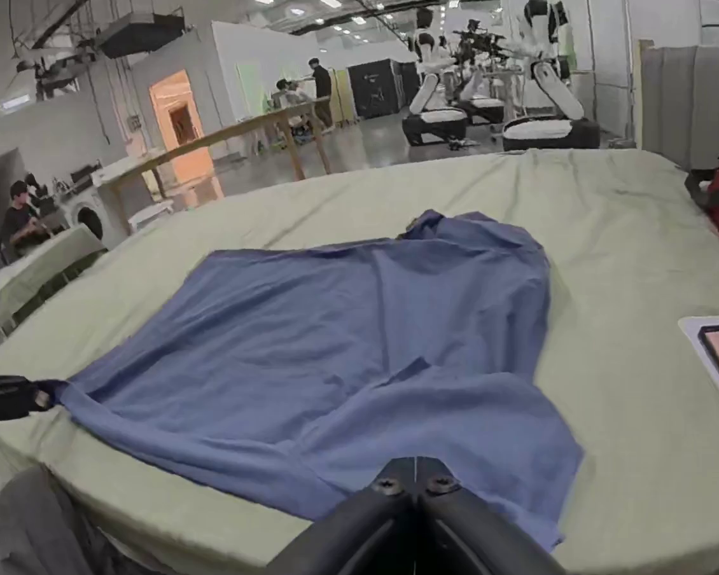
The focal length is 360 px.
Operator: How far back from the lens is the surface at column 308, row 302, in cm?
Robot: ~48.3 cm
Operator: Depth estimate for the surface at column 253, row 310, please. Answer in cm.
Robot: ~50.3 cm
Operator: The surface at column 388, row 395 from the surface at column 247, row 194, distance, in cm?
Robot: ~121.3 cm
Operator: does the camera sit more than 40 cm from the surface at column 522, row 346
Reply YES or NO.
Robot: NO
